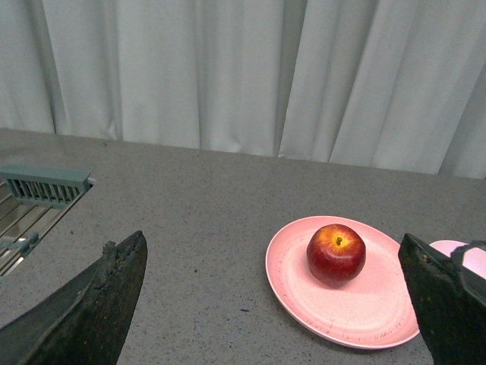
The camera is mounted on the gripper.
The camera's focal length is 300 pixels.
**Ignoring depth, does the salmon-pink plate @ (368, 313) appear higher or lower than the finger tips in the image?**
Lower.

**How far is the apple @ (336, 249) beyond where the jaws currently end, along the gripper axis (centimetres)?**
Around 22.6 centimetres.

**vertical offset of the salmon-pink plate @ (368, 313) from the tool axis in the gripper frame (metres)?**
Down by 0.277 metres.

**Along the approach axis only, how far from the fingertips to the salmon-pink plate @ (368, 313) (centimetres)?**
Around 18.2 centimetres.

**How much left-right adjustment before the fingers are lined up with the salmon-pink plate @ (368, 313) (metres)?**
Right by 0.157 metres.

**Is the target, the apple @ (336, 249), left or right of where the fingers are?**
Right.

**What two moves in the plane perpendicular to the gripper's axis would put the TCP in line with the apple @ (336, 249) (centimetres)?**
Right by 11.5 centimetres; down by 20.4 centimetres.

